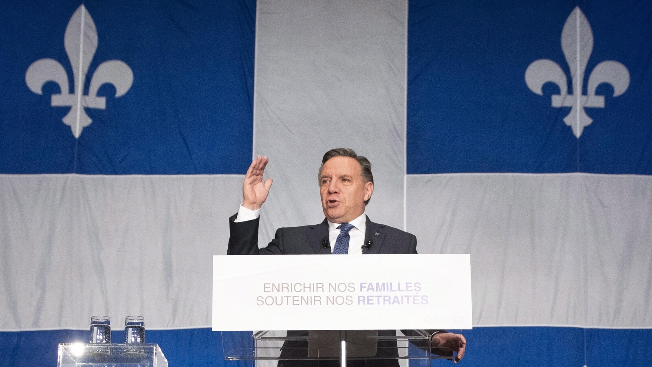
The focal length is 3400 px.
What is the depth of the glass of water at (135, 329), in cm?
1147.2
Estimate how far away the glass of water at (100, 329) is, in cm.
1145.8
